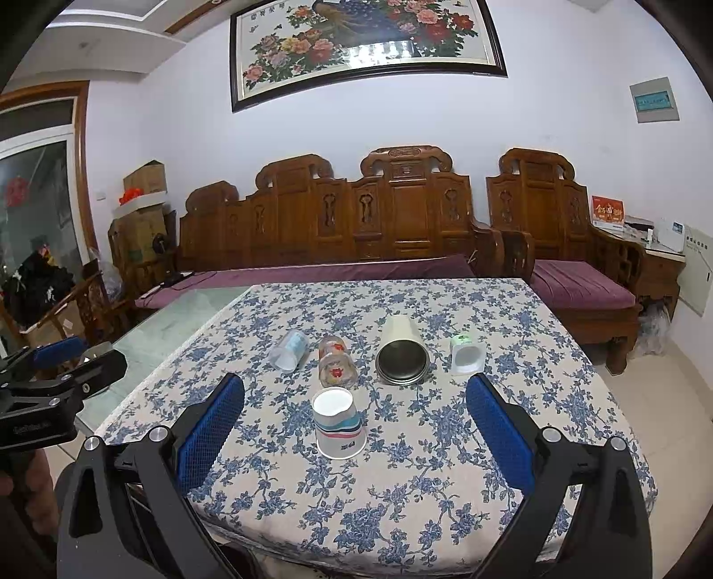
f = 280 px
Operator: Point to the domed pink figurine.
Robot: No domed pink figurine visible.
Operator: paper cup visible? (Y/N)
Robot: Y.
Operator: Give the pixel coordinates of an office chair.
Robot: Can't see any office chair.
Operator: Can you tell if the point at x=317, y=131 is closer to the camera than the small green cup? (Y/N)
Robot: N.
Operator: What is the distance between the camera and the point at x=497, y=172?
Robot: 1.321 m.
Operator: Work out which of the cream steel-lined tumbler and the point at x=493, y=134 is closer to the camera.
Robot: The cream steel-lined tumbler.
